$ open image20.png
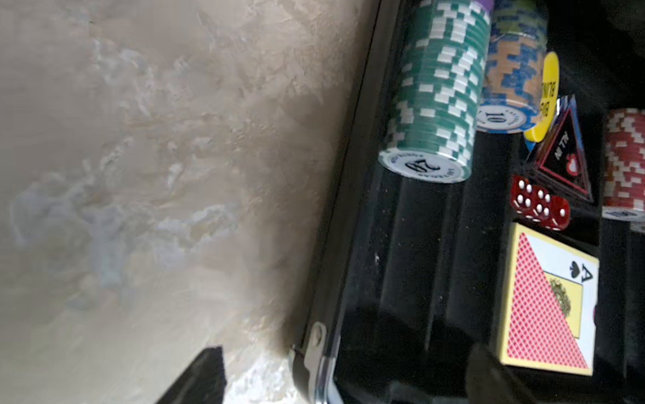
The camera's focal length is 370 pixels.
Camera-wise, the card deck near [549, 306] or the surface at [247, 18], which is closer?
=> Should be the surface at [247, 18].
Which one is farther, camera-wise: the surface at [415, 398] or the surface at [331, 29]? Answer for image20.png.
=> That would be the surface at [331, 29].
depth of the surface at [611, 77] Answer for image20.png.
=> 22.4 centimetres from the camera.
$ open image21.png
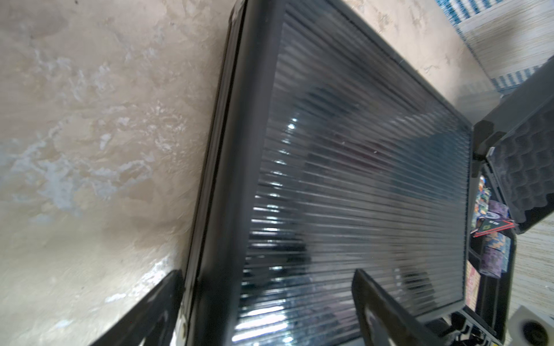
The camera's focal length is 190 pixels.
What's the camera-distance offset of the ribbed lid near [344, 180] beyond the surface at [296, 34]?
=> 2.0 centimetres.
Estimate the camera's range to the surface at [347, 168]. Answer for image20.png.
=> Depth: 15.3 centimetres.
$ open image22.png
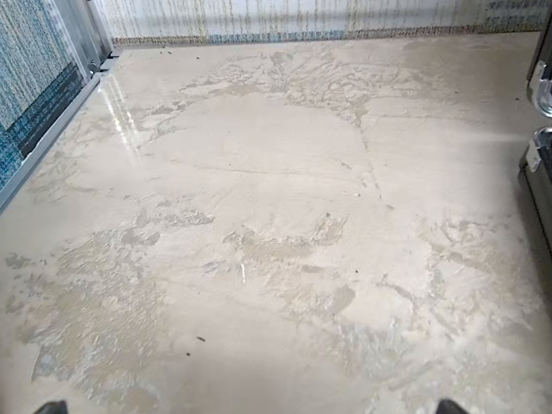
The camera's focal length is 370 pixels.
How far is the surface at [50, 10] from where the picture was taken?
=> It's 36.4 centimetres away.
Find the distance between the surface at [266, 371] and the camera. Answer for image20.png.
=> Looks like 15.4 centimetres.
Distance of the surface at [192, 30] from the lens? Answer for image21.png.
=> Estimated at 13.5 centimetres.
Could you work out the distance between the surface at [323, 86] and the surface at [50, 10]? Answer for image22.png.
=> About 28.9 centimetres.
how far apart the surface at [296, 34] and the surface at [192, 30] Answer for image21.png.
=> Estimated: 7.8 centimetres.
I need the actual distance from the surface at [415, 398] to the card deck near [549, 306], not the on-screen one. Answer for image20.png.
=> roughly 11.3 centimetres
